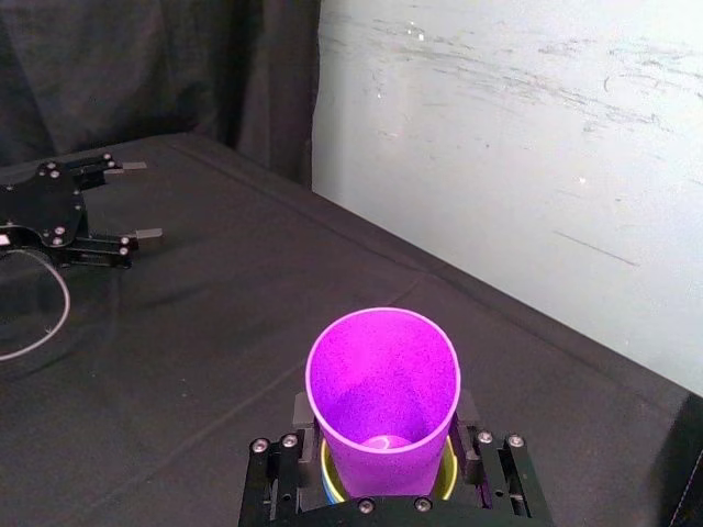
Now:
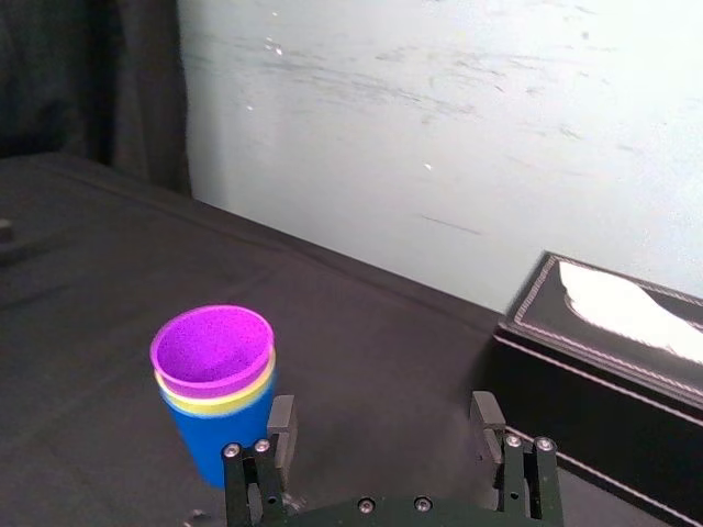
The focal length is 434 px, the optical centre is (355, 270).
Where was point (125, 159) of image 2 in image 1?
[250, 142]
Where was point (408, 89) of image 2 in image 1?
[572, 89]
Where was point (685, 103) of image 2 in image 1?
out of view
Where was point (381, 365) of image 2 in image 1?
[539, 438]
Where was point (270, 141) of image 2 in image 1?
[397, 133]
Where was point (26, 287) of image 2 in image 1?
[164, 283]
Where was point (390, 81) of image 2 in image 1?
[551, 79]
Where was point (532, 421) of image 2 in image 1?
out of view
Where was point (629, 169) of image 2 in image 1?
out of view
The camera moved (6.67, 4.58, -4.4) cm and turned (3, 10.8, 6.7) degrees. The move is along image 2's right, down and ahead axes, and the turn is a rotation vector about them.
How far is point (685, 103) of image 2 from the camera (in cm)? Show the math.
Match in image 1: out of view, so can't triangulate
Estimated depth ~ 48.7 cm
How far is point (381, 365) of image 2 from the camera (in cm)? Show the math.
Match in image 1: (539, 438)
Lens distortion: small
Corrected for the turn = (539, 438) rotated by (-3, -10.8, -6.7) degrees = (470, 436)
Shift in x = 470 - 381 = 89 px
Pixels from centre = 470 - 355 = 115 px
Depth = (focal length * move right - pixels from centre * move ahead) / shift = (434 * 6.67 - 115 * (-4.4)) / 89 = (2894.78 - (-506)) / 89 = 3400.78 / 89 = 38.2 cm
